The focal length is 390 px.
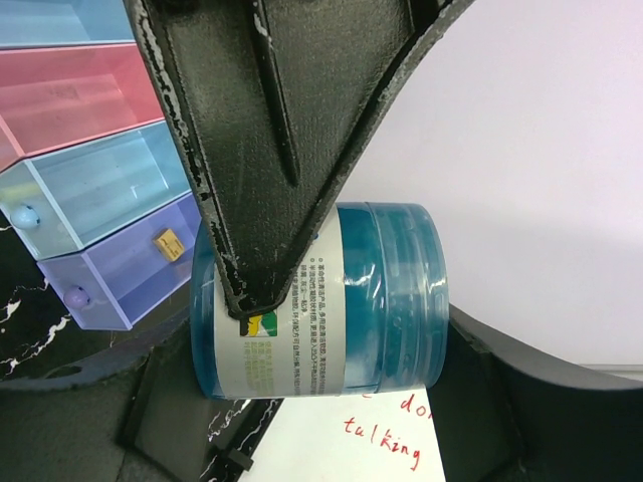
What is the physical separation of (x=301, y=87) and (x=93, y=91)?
16.31 inches

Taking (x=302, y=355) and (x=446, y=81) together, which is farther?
(x=446, y=81)

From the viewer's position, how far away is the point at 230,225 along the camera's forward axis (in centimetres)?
9.3

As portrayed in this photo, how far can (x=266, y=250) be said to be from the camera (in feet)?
0.315

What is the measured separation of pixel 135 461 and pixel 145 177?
42.1cm

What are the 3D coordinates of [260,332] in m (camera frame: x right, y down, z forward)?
(-0.016, 0.022, 0.100)

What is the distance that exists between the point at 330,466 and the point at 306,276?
464 millimetres

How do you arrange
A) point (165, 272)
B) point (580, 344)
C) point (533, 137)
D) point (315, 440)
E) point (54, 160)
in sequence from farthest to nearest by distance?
1. point (580, 344)
2. point (315, 440)
3. point (533, 137)
4. point (165, 272)
5. point (54, 160)

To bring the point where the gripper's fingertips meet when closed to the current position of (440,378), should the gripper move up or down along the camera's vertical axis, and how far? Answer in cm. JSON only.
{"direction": "down", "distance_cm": 1.7}

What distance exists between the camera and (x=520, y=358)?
80 millimetres

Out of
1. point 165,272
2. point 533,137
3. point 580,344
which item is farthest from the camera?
point 580,344

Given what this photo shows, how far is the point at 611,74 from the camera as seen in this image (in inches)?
16.42

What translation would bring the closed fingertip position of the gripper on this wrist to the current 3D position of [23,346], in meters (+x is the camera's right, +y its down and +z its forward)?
(-0.251, 0.066, 0.177)

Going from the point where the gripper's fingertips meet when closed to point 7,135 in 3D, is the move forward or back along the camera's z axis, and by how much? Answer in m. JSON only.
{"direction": "forward", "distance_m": 0.123}

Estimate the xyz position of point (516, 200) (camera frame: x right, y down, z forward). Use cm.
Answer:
(25.6, -6.0, 52.4)

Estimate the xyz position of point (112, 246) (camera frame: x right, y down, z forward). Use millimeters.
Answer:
(-217, 1, 397)

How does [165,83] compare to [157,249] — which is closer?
[165,83]

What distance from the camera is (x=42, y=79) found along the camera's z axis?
0.358 meters

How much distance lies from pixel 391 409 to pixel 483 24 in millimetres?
500

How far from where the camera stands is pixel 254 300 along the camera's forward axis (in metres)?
0.098

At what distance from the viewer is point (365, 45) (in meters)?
0.086

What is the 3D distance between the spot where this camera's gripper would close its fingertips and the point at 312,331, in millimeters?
48

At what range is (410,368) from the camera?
0.354 feet

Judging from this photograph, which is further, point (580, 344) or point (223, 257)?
point (580, 344)

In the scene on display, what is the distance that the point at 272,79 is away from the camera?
0.083 m

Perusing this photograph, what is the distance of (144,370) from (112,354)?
1.5 centimetres
